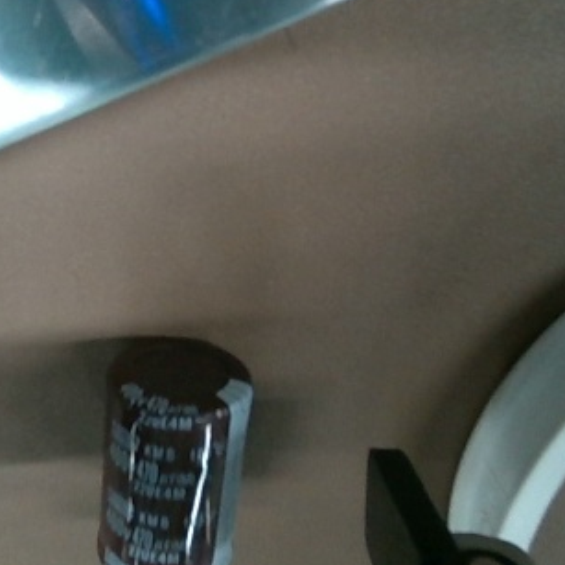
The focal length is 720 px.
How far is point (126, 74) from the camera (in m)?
0.102
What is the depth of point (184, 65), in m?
0.102
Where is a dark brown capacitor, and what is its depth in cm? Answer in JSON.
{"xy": [168, 466], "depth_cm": 13.8}
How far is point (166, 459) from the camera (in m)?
0.137
